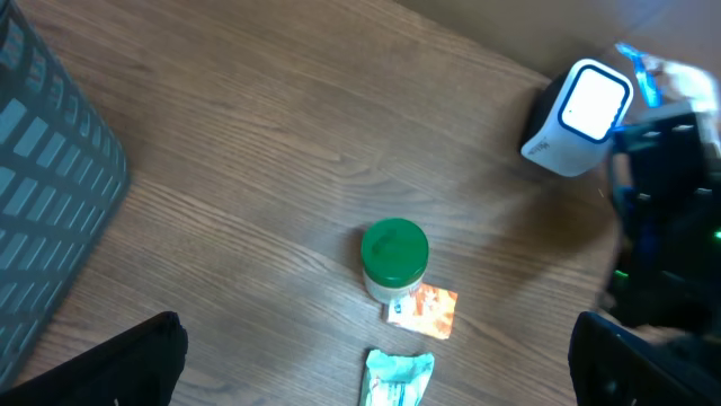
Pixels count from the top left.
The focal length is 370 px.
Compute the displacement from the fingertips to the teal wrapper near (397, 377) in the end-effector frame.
right 3.8 centimetres, then down 26.3 centimetres, then forward 19.6 centimetres
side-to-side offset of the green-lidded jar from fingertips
right 3.2 centimetres
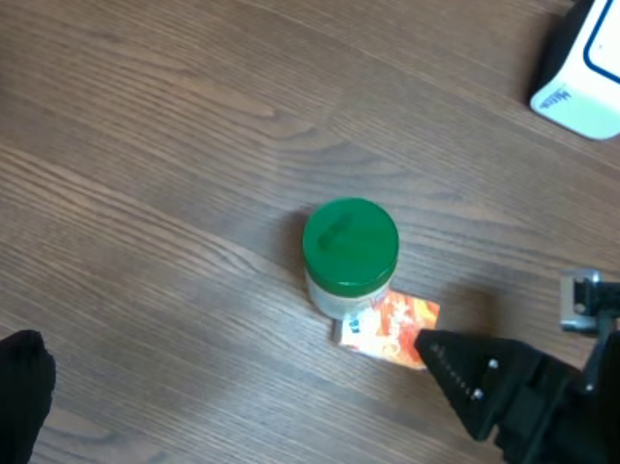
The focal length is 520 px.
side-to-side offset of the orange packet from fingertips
right 6.2 centimetres
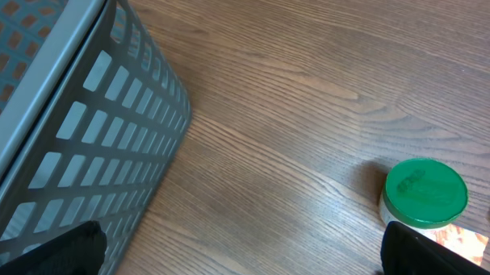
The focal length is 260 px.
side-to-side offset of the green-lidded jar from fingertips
right 18.4 centimetres
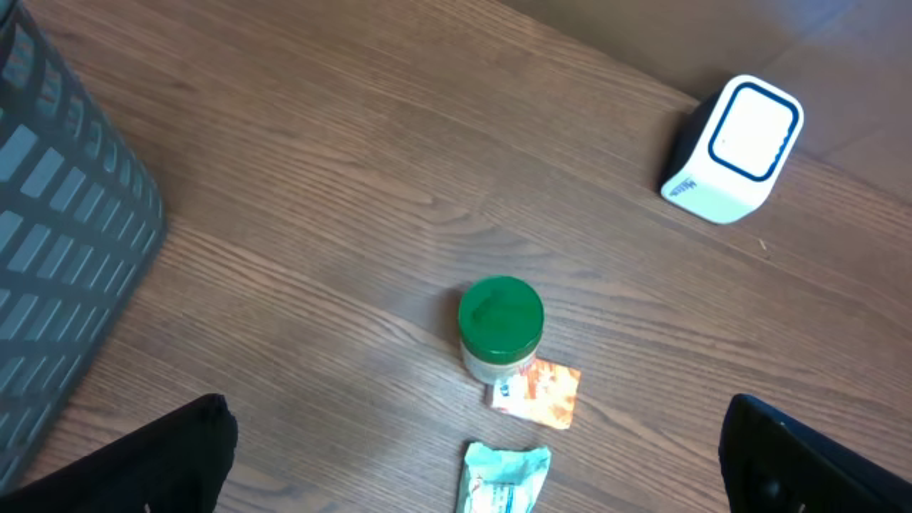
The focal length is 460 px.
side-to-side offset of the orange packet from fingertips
right 6.7 centimetres
